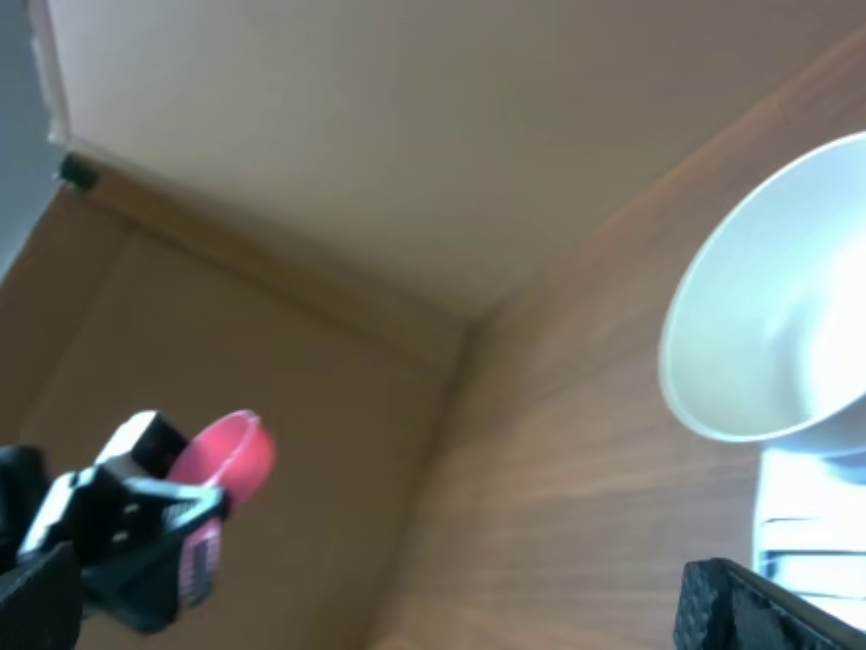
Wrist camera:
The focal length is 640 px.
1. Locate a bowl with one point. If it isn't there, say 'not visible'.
(831, 295)
